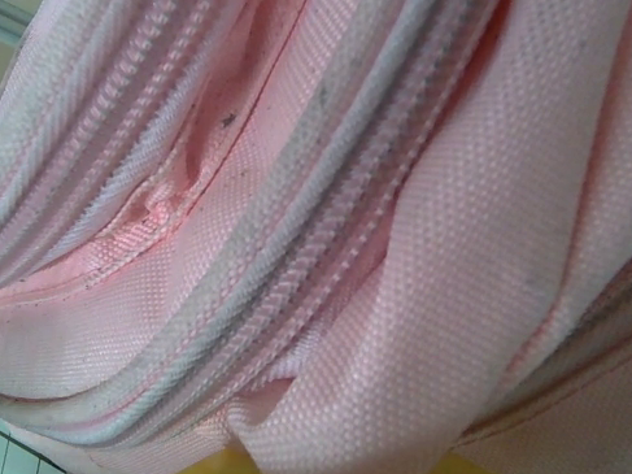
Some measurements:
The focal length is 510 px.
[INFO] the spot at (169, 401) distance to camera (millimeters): 81
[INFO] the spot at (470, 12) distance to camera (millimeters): 63
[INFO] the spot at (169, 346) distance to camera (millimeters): 77
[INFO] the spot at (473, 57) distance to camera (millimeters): 66
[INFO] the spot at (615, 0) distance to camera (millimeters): 63
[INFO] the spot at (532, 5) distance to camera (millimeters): 63
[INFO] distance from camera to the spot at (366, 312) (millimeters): 67
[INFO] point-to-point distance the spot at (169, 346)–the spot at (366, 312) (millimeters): 31
